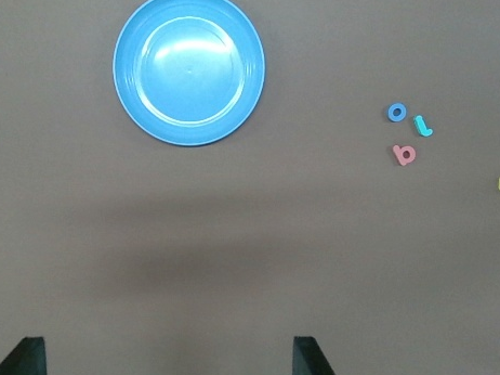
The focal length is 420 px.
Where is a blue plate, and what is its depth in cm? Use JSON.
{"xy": [189, 65], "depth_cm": 56.3}
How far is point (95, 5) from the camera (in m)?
0.553
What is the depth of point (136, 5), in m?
0.552
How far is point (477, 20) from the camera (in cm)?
55.1
